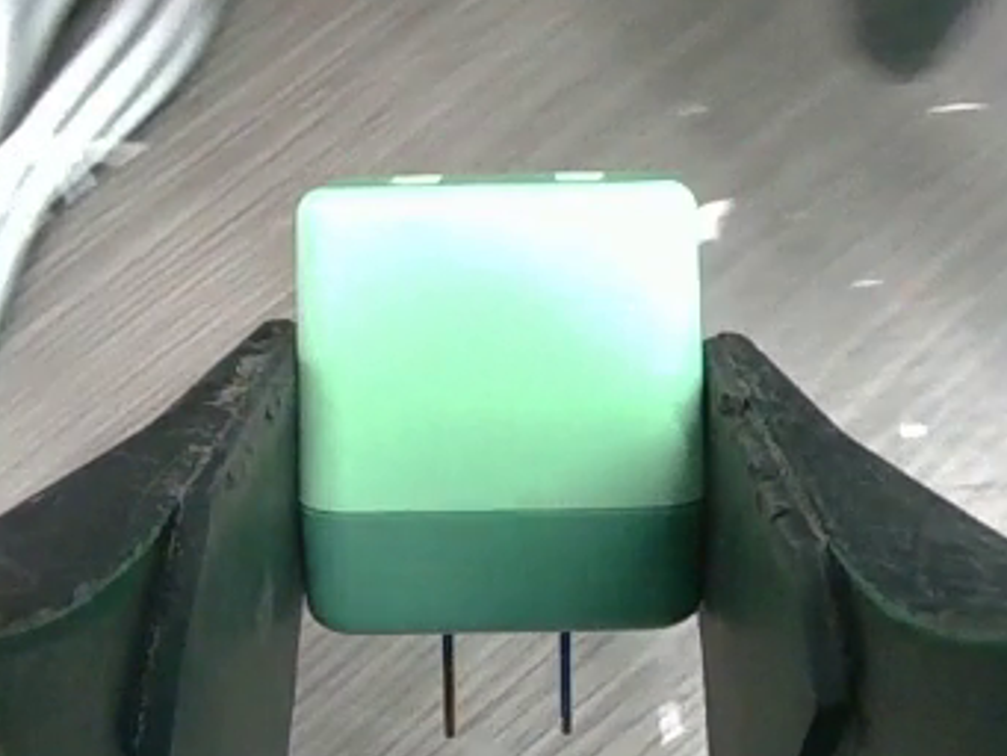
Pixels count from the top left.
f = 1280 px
How wide do my fingers need to spread to hold the pale green block-shaped plug at (494, 290) (centimeters)?
Answer: 3.9 centimeters or so.
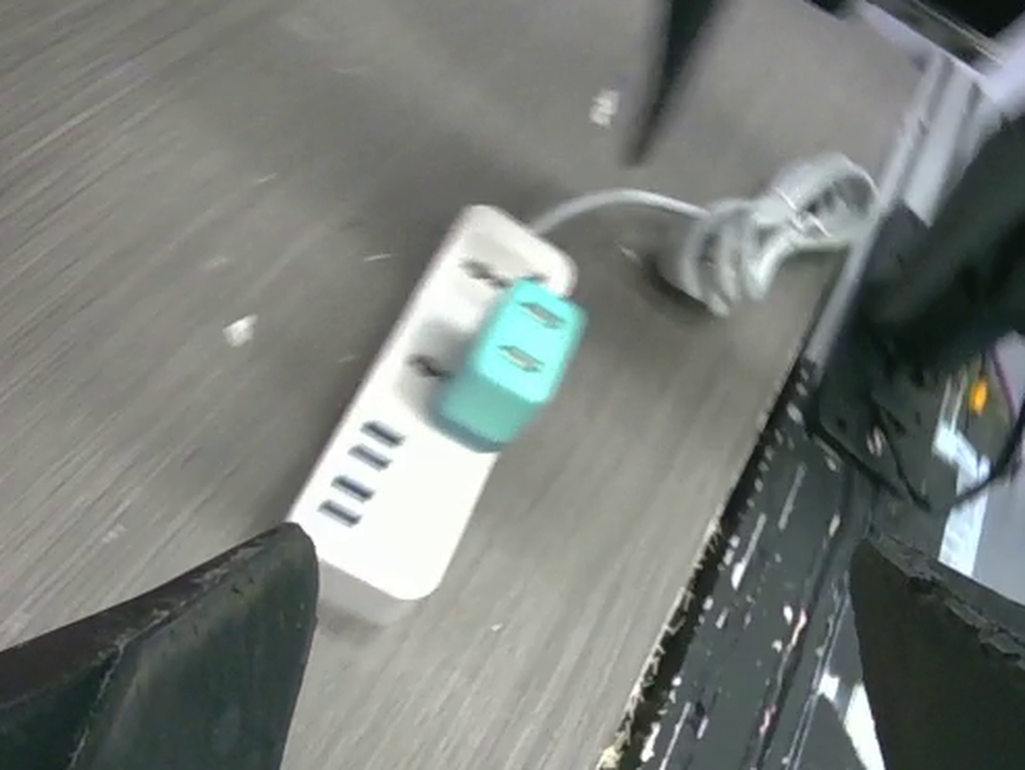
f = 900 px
How wide do my fingers need to spread to hold the teal plug at (502, 386) (centimeters)?
Answer: 2.9 centimeters or so.
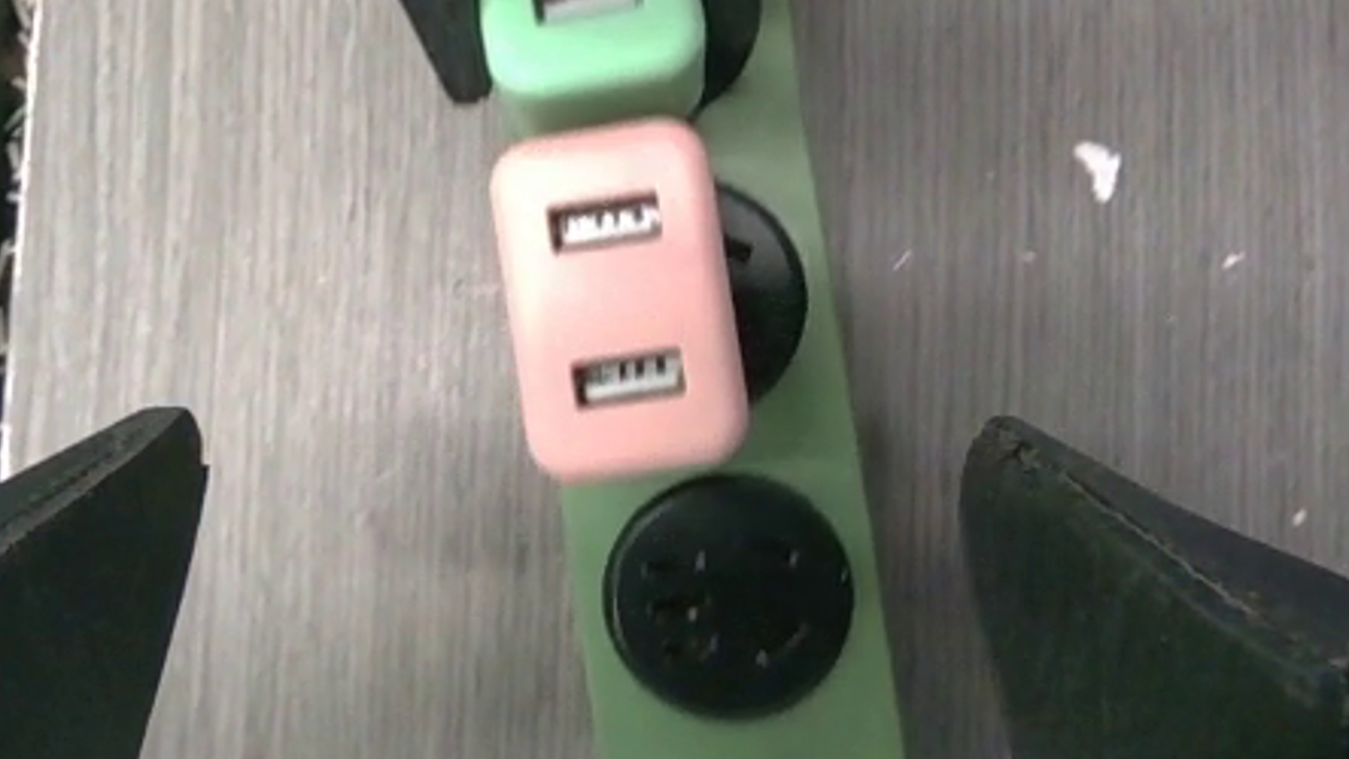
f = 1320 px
How wide do my fingers need to spread to hold the pink plug at (606, 192) (centimeters)?
Answer: 2.5 centimeters or so.
